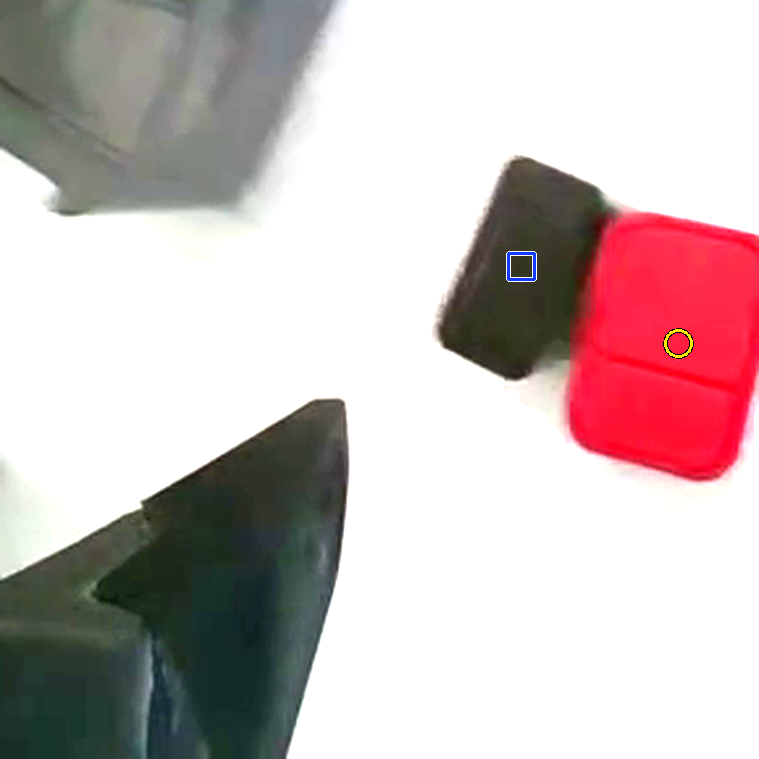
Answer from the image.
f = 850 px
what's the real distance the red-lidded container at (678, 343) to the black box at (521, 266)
They're about 47 millimeters apart.
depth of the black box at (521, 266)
Maybe 232 millimeters.
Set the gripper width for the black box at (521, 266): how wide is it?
33 millimeters, roughly.
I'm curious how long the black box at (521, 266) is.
It's about 57 millimeters long.
